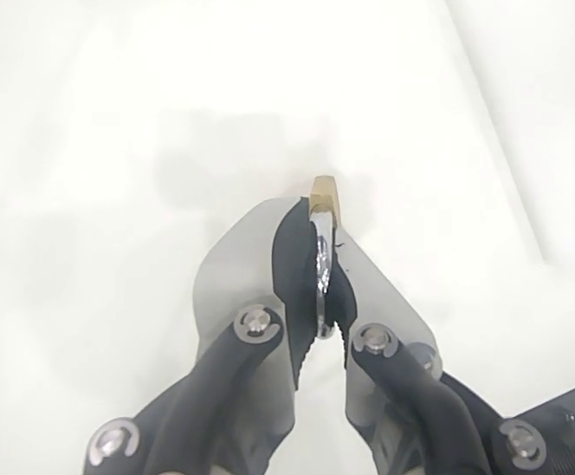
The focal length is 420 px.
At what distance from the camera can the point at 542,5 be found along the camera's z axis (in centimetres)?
15.1

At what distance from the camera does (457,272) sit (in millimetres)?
179

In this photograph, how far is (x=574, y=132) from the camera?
0.165 m

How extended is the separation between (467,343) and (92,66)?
19.3 cm

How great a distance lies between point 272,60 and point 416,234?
0.090 metres

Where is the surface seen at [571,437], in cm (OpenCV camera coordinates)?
(49.4, 34.9, 66.4)

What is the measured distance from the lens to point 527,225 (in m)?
0.175

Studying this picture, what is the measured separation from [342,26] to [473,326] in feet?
0.464

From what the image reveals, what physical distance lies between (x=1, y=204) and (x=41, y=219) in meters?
0.015

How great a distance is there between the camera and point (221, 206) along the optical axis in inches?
6.49

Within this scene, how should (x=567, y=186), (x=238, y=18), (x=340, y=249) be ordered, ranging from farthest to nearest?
(x=567, y=186) → (x=238, y=18) → (x=340, y=249)

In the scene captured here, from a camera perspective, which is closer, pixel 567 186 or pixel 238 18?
pixel 238 18

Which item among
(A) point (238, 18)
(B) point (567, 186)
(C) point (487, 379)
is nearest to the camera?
(A) point (238, 18)

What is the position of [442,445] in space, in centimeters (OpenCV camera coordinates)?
(2.7, 3.6, 6.9)

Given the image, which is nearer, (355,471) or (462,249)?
(462,249)

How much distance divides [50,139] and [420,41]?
0.142 metres

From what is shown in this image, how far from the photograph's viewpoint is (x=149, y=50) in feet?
0.489

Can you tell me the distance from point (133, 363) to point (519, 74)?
199mm

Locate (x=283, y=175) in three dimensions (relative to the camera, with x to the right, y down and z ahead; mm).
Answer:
(-1, -24, 163)

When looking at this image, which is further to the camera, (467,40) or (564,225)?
(564,225)

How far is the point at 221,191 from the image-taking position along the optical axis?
0.163 m

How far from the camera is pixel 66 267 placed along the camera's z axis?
16.7cm

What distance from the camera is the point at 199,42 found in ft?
0.490
